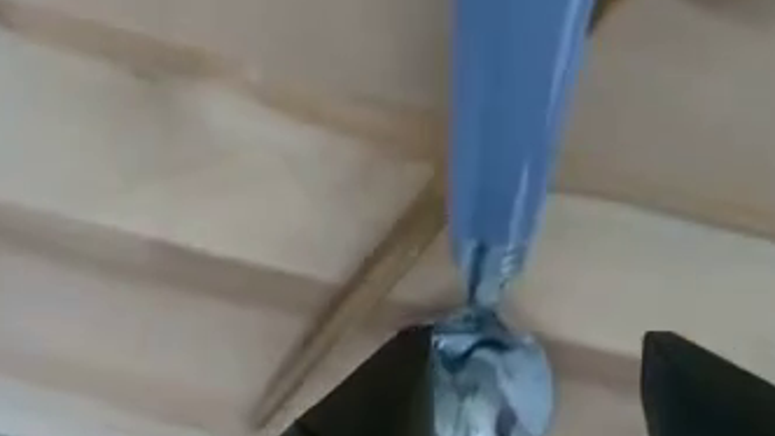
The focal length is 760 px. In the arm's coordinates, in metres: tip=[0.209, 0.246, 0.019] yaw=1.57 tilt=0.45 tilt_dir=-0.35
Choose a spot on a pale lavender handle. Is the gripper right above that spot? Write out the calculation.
Pale lavender handle: pixel (507, 159)
Where the gripper would land: (575, 231)
Error right in the image ≈ -0.009 m
Error up in the image ≈ 0.026 m
Image right, in the arm's axes = (cos(yaw), sin(yaw)) = (cos(1.57), sin(1.57)) = (0.001, 1.000)
Image up, in the arm's axes = (-sin(yaw), cos(yaw)) = (-1.000, 0.001)
Move = error right * image right + error up * image up = -0.009 * (0.001, 1.000) + 0.026 * (-1.000, 0.001) = (-0.026, -0.009) m
Target = tip + move = (0.209, 0.246) + (-0.026, -0.009) = (0.183, 0.237) m
Length of the move = sqrt((-0.026)^2 + (-0.009)^2) = 0.028 m
Lined up (within 0.02 m)? 0.028 >= 0.02, so no
